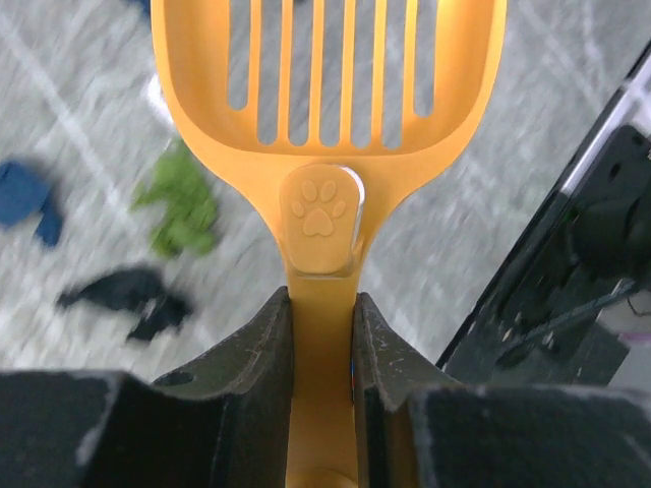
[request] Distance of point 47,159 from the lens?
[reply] The camera is 0.300 metres from point 47,159.
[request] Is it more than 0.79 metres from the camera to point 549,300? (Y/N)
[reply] N
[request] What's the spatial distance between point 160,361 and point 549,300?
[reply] About 0.290 metres apart.
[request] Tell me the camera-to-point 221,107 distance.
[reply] About 0.148 metres.
